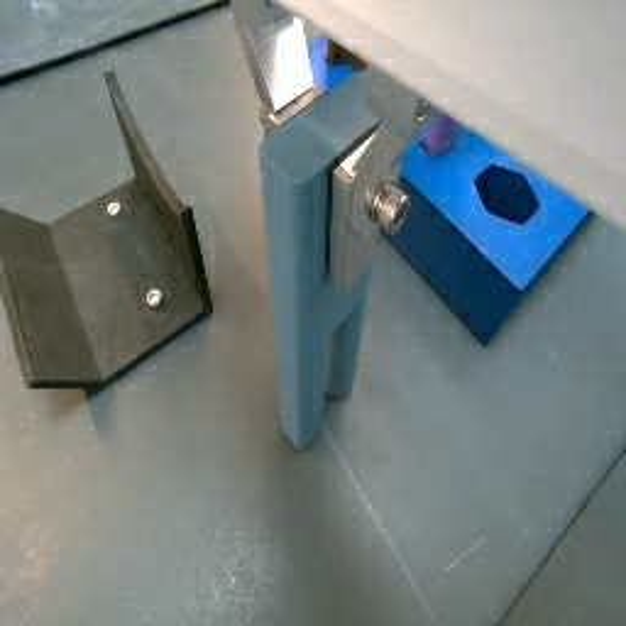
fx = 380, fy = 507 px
foreground pick, point x=514, y=566 vs point x=57, y=172	Point x=514, y=566.
foreground pick, point x=62, y=255 vs point x=360, y=605	Point x=360, y=605.
foreground pick, point x=448, y=346 vs point x=529, y=568	Point x=529, y=568.
depth reading for point x=368, y=438	23.3 centimeters.
measured distance point x=368, y=438 to point x=62, y=255	23.5 centimeters.
